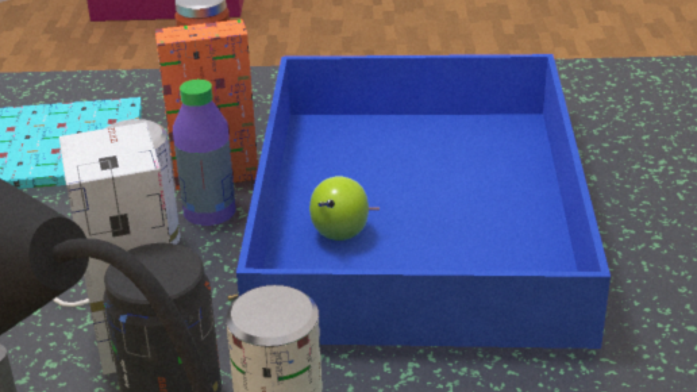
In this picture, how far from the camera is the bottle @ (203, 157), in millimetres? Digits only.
1041
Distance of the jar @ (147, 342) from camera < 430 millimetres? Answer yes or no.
No
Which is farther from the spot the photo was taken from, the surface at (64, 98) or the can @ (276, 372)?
surface at (64, 98)
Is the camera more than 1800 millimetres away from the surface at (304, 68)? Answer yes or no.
No
